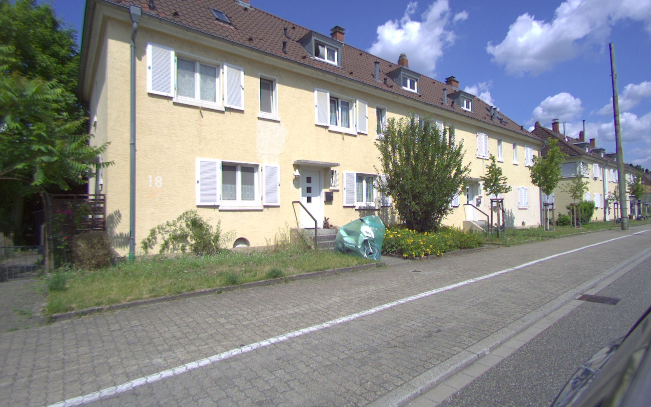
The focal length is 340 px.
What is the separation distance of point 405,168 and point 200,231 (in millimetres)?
6777

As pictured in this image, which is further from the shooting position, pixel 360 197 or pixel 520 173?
pixel 520 173

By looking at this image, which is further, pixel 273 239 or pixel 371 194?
pixel 371 194

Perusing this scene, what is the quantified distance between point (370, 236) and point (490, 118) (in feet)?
54.3

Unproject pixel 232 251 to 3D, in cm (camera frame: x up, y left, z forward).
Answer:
(-143, 252, 959)

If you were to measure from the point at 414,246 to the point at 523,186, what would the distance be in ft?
57.1

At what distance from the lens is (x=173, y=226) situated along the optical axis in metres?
9.26

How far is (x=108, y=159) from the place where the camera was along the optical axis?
8.43 m

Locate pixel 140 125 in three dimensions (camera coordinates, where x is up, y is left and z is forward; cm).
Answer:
(188, 476, 890)

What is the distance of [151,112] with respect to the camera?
9079 mm

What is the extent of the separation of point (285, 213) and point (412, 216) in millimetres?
4337

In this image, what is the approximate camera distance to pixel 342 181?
13105 mm

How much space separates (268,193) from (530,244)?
33.5 feet

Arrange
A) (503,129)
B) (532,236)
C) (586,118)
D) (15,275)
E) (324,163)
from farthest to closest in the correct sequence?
1. (586,118)
2. (503,129)
3. (532,236)
4. (324,163)
5. (15,275)

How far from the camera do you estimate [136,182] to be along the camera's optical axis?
8756mm

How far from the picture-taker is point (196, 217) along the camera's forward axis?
9.54 metres

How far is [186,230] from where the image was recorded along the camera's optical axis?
31.1 ft

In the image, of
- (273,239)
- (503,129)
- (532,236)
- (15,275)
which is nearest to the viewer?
(15,275)

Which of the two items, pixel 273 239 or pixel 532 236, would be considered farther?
pixel 532 236

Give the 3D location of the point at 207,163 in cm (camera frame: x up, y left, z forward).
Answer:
(101, 335, 988)

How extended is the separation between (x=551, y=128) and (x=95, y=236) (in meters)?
41.8

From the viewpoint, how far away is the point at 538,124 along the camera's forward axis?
38.5m

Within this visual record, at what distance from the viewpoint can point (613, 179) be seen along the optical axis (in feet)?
123
